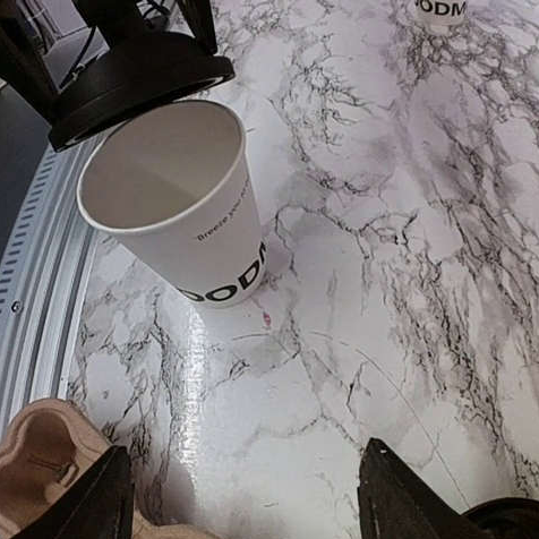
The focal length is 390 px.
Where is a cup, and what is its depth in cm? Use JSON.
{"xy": [164, 186], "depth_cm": 21.4}
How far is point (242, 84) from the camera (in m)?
0.38
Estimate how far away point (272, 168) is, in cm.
30.5
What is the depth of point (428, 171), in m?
0.27
